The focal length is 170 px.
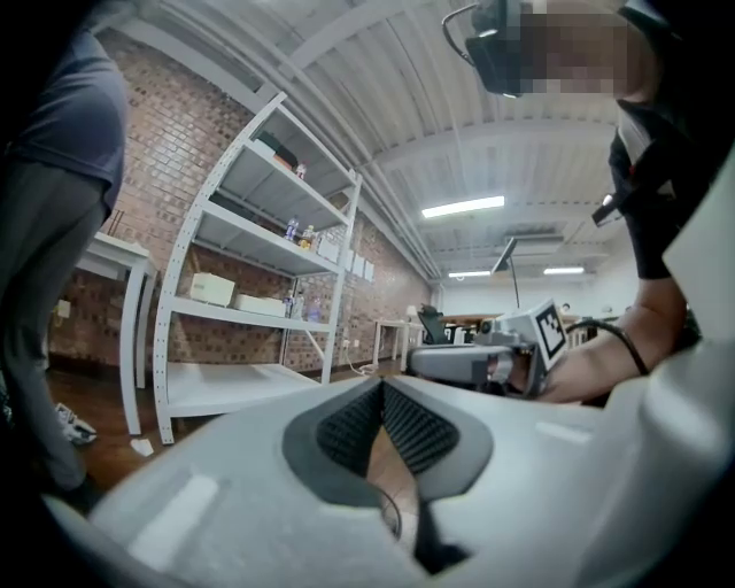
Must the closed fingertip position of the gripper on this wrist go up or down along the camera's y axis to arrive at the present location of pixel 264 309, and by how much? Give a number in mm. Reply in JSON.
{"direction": "down", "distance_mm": 45}

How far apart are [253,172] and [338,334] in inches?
68.45

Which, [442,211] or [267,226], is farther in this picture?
[442,211]

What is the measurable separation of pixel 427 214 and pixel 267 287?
2.24 meters

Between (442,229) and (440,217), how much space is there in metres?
0.23

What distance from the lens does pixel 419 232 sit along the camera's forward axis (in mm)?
3385

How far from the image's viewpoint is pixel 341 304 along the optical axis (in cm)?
205.7

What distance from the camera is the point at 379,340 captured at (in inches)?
106.00

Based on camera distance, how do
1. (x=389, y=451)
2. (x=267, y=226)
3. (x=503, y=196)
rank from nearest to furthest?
(x=389, y=451) < (x=267, y=226) < (x=503, y=196)

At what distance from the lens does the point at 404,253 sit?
12.095ft

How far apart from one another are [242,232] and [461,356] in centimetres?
102.9

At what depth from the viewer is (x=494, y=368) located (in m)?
0.13

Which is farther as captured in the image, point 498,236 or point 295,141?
point 498,236

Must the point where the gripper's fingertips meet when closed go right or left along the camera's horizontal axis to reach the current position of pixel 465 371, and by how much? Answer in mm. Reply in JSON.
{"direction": "right", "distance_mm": 76}

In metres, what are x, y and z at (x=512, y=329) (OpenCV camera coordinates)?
(0.161, 0.043, 0.162)

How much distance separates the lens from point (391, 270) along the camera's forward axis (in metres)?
3.17

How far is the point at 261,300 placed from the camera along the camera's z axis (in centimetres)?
83.4

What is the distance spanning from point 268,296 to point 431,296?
469.4cm

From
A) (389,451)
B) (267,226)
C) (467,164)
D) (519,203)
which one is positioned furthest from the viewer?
(519,203)

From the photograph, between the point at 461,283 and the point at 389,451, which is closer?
the point at 389,451

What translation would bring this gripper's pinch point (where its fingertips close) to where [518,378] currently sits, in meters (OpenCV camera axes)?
(0.139, 0.034, 0.021)

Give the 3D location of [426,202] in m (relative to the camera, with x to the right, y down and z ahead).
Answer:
(0.982, -1.557, 2.767)

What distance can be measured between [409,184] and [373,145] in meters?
0.82

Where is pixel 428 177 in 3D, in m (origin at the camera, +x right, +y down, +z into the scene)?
(0.869, -1.701, 2.241)

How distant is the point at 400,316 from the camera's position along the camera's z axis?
346.5 cm

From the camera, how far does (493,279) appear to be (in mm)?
4298

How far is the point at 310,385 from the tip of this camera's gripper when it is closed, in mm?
1127
